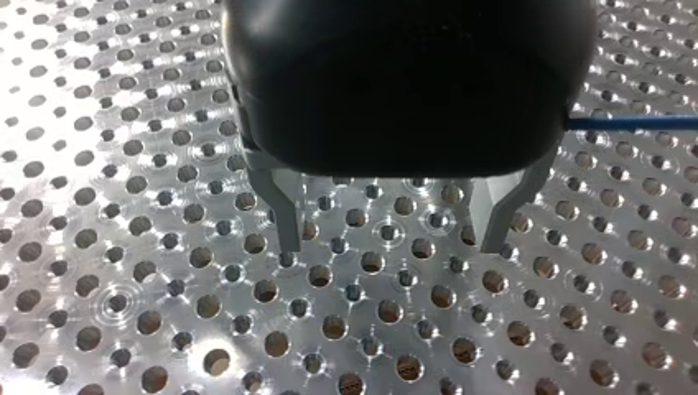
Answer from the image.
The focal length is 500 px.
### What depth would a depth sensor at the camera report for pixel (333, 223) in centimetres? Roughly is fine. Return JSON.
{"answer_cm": 19}

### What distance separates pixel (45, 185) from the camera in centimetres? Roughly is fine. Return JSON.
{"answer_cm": 20}

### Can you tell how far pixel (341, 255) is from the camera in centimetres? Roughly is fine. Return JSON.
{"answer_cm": 19}

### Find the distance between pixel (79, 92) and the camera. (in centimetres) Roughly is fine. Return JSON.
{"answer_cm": 23}

